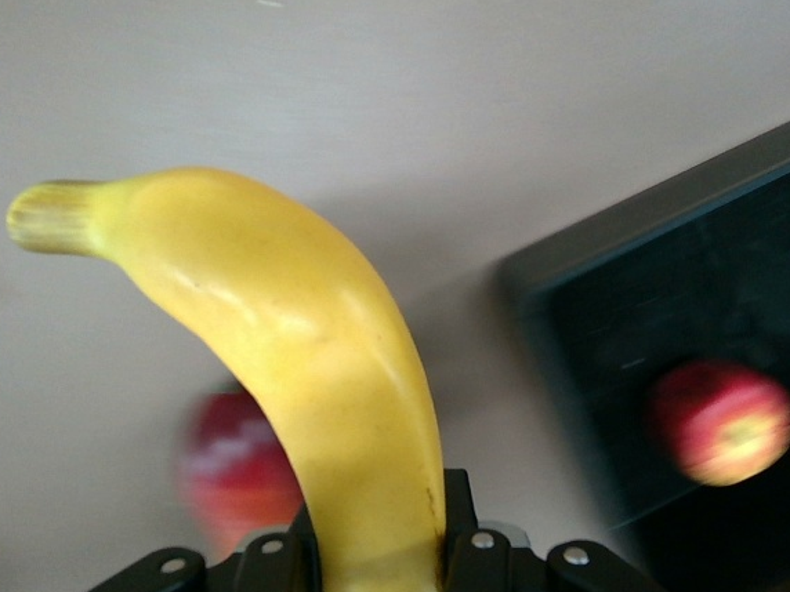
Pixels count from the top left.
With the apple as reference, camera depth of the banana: closer.
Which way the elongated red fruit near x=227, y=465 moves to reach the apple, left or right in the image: right.
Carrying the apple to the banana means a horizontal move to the left in the frame.
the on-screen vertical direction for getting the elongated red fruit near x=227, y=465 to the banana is up
